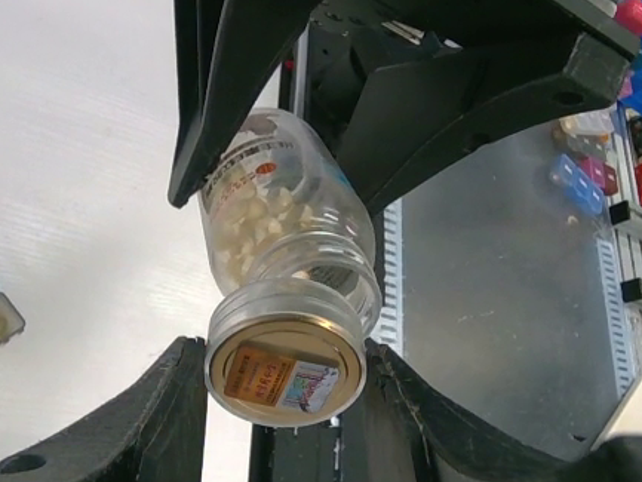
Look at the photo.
**Let me know the depth of the spot at <306, 386>. Measure in cm. Return JSON.**
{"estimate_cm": 14.1}

**Find the distance between the spot at <65, 104> and the camera. Measure in cm. Return JSON.**
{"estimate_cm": 42.9}

**the spot at <395, 149> or the spot at <607, 58> nearer to camera
Return JSON.**
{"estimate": "spot at <607, 58>"}

**I want to know how far the spot at <65, 104> is from the spot at <245, 270>. Measure in cm. Return JSON.**
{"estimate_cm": 33.0}

**If I'm looking through this camera, how far away is the spot at <245, 270> in cm? Return JSON.**
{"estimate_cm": 16.6}

**Which is nearer in depth, the spot at <221, 143> or the spot at <512, 362>? Return JSON.**
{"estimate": "spot at <221, 143>"}

**I want to know how far the spot at <512, 362> is from the spot at <607, 58>. Measure in cm. Return JSON.**
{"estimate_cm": 50.4}

